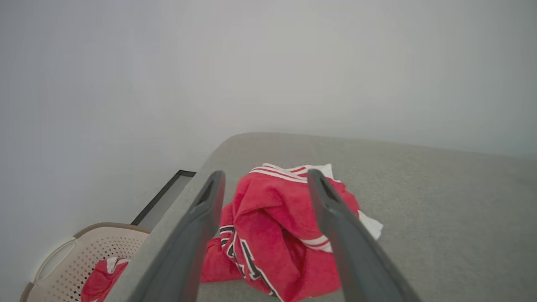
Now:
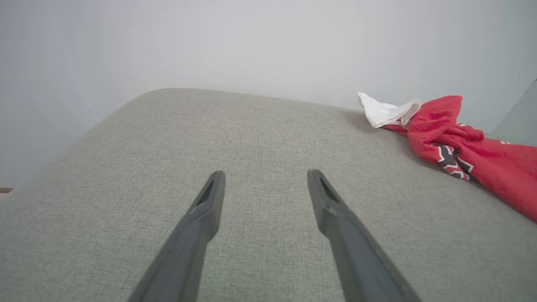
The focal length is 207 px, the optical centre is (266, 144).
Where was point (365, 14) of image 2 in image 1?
[460, 49]
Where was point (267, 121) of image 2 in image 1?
[369, 170]
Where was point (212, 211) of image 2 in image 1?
on the gripper
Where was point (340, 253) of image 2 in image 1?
on the gripper
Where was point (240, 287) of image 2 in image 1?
out of view
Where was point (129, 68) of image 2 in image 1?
[220, 107]
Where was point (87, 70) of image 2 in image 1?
[184, 109]
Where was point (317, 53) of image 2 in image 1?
[403, 88]
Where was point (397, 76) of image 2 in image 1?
[496, 108]
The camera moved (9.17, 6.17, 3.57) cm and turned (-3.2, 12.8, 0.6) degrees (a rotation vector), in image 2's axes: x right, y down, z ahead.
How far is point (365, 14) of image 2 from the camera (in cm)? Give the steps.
In image 1: (460, 49)
Lens distortion: too large to triangulate
Depth ≈ 47.0 cm
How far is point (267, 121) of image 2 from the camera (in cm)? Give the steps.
In image 1: (369, 170)
Lens distortion: small
With the camera's turn undone = (369, 170) rotated by (3.2, -12.8, -0.6) degrees = (316, 156)
Disparity in x = 316 - 267 = 49 px
Pixels from centre = 316 - 266 = 50 px
Depth = (focal length · move right - pixels from centre · move ahead) / disparity = (207 · 9.17 - 50 · 3.57) / 49 = (1898.19 - 178.5) / 49 = 1719.69 / 49 = 35.1 cm
